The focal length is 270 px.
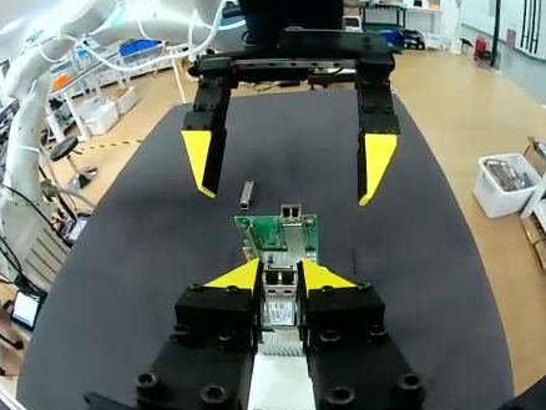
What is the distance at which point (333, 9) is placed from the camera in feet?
0.424

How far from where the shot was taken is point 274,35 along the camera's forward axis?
0.159m

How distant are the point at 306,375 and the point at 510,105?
3.075 metres

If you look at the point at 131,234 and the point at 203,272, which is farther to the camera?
the point at 131,234

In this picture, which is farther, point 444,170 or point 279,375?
point 444,170

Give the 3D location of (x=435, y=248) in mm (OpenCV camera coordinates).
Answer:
(215, 66, 303)

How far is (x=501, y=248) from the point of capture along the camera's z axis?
95.0 cm

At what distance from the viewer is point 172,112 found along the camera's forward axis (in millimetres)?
731

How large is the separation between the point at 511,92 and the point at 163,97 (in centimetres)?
431.1

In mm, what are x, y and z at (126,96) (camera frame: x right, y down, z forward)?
(-1946, -1332, 2846)

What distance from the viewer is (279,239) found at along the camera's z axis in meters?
0.212

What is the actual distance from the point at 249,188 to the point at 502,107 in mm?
2801

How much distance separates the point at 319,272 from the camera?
0.103 meters

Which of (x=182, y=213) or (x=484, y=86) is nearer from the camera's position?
(x=182, y=213)

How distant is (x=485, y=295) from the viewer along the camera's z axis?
0.769 feet

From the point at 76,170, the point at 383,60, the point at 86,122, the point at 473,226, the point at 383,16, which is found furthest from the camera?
the point at 383,16

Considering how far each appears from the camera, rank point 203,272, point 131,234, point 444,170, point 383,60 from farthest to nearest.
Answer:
1. point 444,170
2. point 131,234
3. point 203,272
4. point 383,60

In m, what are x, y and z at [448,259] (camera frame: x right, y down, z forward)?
(0.225, 0.080, 0.286)

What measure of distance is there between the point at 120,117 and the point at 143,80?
145.2 cm

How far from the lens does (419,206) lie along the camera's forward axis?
0.357m

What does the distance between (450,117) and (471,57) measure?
7.931 ft

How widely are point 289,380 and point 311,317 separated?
214 mm

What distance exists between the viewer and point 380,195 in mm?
388
